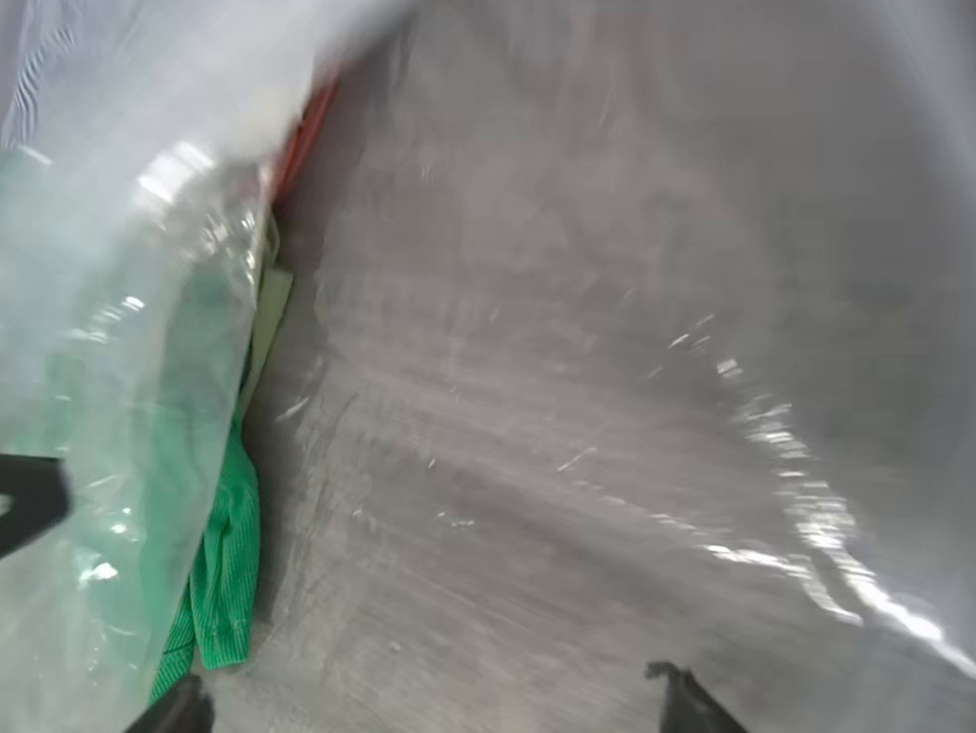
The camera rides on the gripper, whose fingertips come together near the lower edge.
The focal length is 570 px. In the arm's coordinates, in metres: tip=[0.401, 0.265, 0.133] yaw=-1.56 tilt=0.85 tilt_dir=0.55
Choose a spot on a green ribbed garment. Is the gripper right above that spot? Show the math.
Green ribbed garment: at (227, 570)
Where the gripper would land: (628, 615)
Offset right in the picture: about -0.169 m
Offset up in the picture: about 0.009 m
Picture right, in the arm's axes = (cos(yaw), sin(yaw)) = (cos(-1.56), sin(-1.56)) = (0.011, -1.000)
Picture up, in the arm's axes = (-sin(yaw), cos(yaw)) = (1.000, 0.011)
Move = offset right * picture right + offset up * picture up = -0.169 * (0.011, -1.000) + 0.009 * (1.000, 0.011) = (0.007, 0.169) m
Target = tip + move = (0.401, 0.265) + (0.007, 0.169) = (0.408, 0.434) m
Distance to move = sqrt(0.007^2 + 0.169^2) = 0.169 m
Lined up (within 0.02 m)? 0.169 >= 0.02, so no
